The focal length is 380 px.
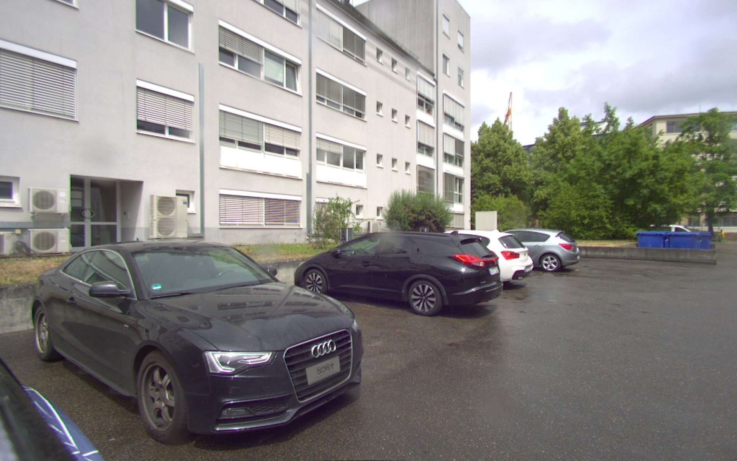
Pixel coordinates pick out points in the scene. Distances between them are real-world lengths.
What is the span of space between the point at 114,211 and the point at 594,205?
1008 inches

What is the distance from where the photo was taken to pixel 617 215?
23947mm

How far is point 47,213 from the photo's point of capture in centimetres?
975

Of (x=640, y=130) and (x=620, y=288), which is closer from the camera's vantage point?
(x=620, y=288)

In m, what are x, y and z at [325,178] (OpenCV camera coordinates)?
(-1.87, -2.46, 19.23)

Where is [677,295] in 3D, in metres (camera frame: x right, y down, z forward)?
(6.79, 1.39, 8.26)

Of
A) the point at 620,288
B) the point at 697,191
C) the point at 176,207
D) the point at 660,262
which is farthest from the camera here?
the point at 697,191

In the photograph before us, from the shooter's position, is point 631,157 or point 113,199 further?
point 631,157

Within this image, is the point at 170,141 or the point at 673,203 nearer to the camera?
the point at 170,141

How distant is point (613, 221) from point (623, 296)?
1897 cm

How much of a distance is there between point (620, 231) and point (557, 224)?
361cm

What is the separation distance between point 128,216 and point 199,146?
322cm

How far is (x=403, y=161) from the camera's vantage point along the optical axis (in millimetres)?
25258

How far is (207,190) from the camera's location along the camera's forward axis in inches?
543

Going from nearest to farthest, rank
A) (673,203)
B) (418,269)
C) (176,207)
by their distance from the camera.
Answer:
(418,269) → (176,207) → (673,203)

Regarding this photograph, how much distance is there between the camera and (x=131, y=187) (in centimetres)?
1246

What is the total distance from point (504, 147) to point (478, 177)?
13.3 ft

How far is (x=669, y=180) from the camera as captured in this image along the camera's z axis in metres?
23.7

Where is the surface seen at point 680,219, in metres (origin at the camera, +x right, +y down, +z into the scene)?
(20.20, -0.61, 24.32)

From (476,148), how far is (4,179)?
4092 centimetres

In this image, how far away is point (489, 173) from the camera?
4194cm

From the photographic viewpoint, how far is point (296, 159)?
1759 cm

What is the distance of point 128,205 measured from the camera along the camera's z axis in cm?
1258
